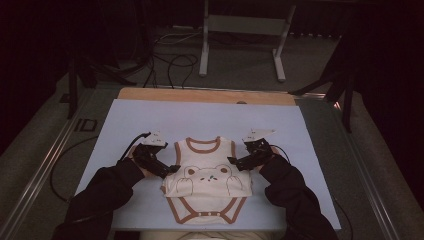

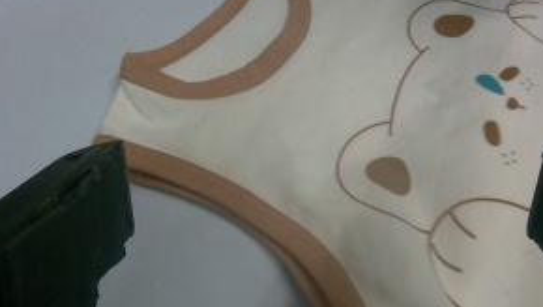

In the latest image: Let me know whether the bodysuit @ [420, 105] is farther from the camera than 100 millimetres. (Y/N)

Y

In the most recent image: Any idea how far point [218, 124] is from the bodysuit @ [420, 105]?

Somewhere around 101 millimetres.

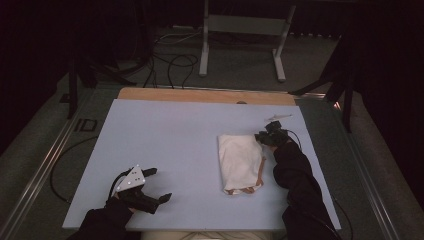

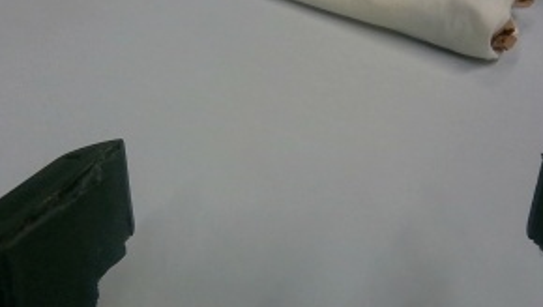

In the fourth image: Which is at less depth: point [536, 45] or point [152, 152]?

point [152, 152]

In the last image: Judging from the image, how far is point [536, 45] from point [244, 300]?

It comes to 249 millimetres.

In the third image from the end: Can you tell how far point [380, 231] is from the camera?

I'd say 164 millimetres.

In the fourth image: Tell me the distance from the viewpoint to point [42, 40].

It's roughly 235 millimetres from the lens.

